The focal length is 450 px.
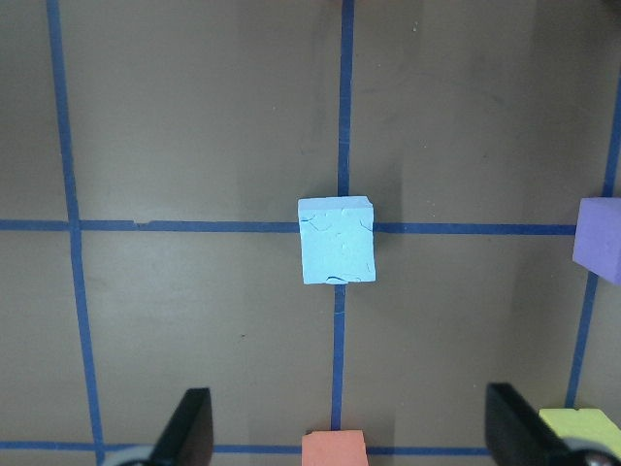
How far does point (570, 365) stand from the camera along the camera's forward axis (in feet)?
1.47

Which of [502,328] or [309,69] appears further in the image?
[502,328]

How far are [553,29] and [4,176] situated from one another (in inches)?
19.23

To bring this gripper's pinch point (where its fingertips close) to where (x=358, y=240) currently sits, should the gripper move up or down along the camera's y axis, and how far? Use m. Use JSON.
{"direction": "up", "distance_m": 0.052}

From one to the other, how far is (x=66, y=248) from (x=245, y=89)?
0.22m

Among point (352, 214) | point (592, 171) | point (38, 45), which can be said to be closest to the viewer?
point (352, 214)

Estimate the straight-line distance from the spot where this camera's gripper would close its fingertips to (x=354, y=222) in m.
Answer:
0.20

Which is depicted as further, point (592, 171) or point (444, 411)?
point (444, 411)

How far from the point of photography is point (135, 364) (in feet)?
1.46

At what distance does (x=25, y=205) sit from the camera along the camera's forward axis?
0.41 meters

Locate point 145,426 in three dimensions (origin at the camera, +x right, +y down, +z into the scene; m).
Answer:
(-0.172, 0.199, 0.463)

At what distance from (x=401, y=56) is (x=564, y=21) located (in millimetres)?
136

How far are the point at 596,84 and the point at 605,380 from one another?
28.7 cm

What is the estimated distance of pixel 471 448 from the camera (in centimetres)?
47.0

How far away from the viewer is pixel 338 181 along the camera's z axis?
401 mm

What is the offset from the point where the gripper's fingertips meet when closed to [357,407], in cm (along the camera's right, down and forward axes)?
(3.4, 11.9, 29.7)

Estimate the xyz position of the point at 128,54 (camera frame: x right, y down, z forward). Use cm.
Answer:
(-15.3, -14.8, 37.5)

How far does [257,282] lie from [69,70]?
9.55 inches

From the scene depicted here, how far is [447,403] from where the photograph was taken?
0.46 metres

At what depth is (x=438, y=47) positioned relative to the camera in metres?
0.37

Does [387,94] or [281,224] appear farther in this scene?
[281,224]

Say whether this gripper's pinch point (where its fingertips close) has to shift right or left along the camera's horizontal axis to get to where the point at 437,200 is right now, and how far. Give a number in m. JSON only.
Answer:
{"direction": "right", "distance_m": 0.100}

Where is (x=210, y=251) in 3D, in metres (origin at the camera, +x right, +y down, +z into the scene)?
(-0.095, 0.017, 0.417)

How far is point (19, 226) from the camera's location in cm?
41.1

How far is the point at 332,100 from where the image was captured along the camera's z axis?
0.38 metres

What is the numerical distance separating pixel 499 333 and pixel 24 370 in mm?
470

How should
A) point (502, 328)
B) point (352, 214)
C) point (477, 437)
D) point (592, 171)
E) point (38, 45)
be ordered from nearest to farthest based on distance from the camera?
1. point (352, 214)
2. point (38, 45)
3. point (592, 171)
4. point (502, 328)
5. point (477, 437)
